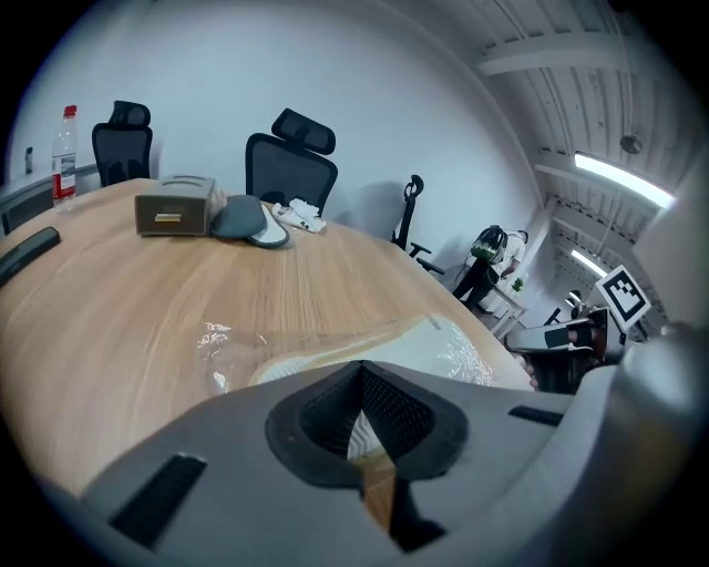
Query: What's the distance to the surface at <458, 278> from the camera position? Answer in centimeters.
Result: 222.1 centimeters
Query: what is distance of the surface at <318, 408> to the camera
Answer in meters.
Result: 0.065 meters
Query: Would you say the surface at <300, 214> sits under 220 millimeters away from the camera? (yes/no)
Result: no
